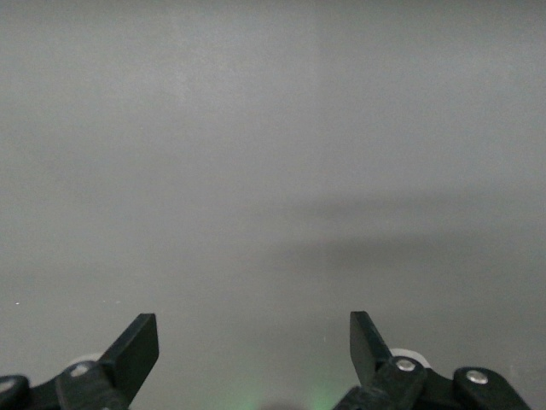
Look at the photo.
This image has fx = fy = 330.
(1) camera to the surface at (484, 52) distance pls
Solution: 49.7 centimeters.
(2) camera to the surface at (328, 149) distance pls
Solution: 53.6 centimeters.
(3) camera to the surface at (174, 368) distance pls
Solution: 64.3 centimeters.
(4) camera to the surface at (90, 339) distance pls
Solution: 63.0 centimeters.
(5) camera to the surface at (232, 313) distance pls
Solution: 61.2 centimeters.
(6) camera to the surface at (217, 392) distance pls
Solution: 65.5 centimeters.
